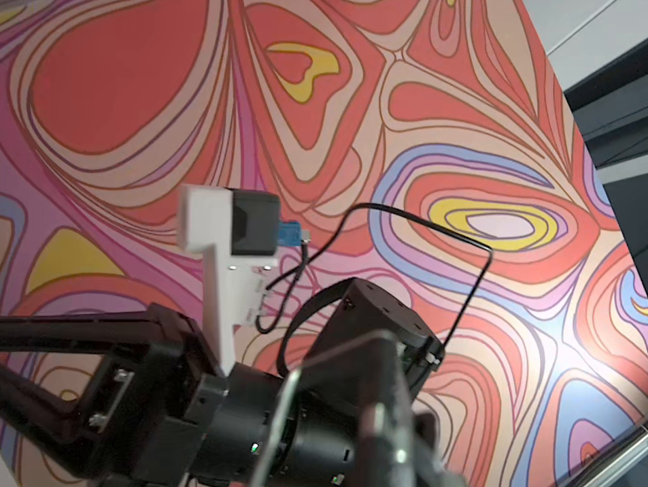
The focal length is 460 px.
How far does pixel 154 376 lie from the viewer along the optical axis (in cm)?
23.6

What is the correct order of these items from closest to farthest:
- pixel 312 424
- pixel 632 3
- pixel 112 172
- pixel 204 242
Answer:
pixel 204 242 → pixel 312 424 → pixel 112 172 → pixel 632 3

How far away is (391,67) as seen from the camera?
0.723m

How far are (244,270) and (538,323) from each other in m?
0.625

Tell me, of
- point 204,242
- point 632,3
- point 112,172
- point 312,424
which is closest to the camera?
point 204,242

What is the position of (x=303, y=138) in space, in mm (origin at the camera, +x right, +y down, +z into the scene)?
(-24, -149, 713)

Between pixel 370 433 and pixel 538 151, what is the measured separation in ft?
2.503

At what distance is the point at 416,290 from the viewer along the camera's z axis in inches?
28.08

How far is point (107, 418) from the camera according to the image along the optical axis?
23.6 cm

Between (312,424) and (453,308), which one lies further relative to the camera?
(453,308)

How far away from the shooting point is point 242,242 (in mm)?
256

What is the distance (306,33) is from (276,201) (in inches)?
21.27

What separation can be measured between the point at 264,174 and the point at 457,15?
0.402m

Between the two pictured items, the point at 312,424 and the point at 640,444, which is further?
the point at 640,444

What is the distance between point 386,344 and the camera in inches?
3.94

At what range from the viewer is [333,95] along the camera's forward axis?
0.718 metres

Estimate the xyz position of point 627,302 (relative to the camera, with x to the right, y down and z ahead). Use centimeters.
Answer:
(55.0, 10.2, 73.6)

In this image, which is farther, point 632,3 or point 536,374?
point 632,3

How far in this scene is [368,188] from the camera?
71.4cm

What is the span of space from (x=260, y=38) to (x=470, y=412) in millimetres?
638

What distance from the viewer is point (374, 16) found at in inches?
28.62

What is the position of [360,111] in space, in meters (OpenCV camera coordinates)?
(0.061, -0.194, 0.718)

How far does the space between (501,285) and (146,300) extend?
0.532m
